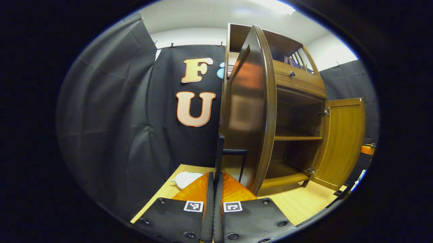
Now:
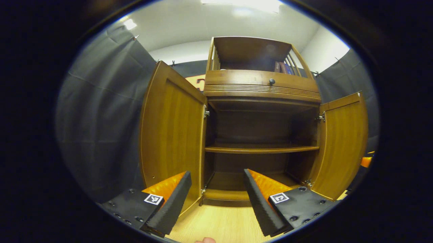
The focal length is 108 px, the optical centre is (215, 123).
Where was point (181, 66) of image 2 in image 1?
[180, 48]
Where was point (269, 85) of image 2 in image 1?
[289, 77]
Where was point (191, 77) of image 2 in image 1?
[191, 60]
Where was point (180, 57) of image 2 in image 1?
[178, 40]
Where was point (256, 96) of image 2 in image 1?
[278, 83]
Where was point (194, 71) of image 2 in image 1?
[194, 54]
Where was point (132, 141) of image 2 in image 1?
[123, 129]
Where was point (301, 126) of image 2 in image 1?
[303, 118]
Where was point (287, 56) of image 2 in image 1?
[295, 53]
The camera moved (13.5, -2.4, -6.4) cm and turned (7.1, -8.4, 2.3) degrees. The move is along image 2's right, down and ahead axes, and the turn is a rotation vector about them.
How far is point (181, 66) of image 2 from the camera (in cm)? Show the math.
In image 1: (180, 48)
Lens distortion: too large to triangulate
Depth: about 108.5 cm
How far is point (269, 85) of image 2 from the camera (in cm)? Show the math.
In image 1: (289, 77)
Lens distortion: too large to triangulate
Depth: about 40.4 cm
